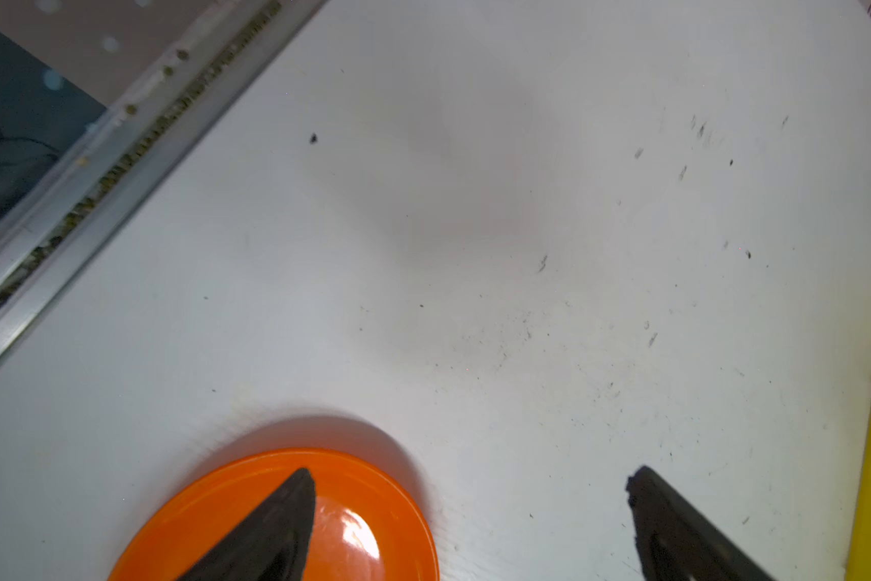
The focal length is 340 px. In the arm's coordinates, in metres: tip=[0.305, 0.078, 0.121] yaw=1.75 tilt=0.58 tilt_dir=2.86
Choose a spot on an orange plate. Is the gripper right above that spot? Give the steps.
Orange plate: at (373, 548)
Spot straight below the gripper: (414, 393)
Offset right in the image ≈ -0.022 m
Offset up in the image ≈ -0.077 m
Image right, in the arm's axes = (cos(yaw), sin(yaw)) = (cos(1.75), sin(1.75)) = (-0.178, 0.984)
Image up, in the arm's axes = (-sin(yaw), cos(yaw)) = (-0.984, -0.178)
Move = offset right × image right + offset up × image up = -0.022 × (-0.178, 0.984) + (-0.077) × (-0.984, -0.178) = (0.080, -0.008) m
New position = tip + move = (0.305, 0.078) + (0.080, -0.008) = (0.385, 0.070) m
Length of the move = √(0.080² + (-0.008)²) = 0.080 m
Lined up (within 0.02 m)? 0.080 ≥ 0.02, so no
